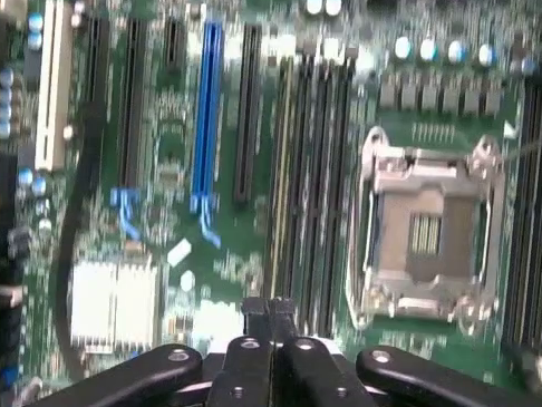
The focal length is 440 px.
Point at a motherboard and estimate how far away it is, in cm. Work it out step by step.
Location: (298, 117)
Opposite edges: (20, 165), (520, 162)
Size in the image = √((520 − 20)² + (165 − 162)²) = 500 px
Actual size ≈ 26.4 cm
Distance from the camera = focal length × actual size / size in the image = 440 × 26.4 / 500 = 23.2 cm
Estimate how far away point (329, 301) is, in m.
0.229
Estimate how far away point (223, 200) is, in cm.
23.4
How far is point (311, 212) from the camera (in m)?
0.229
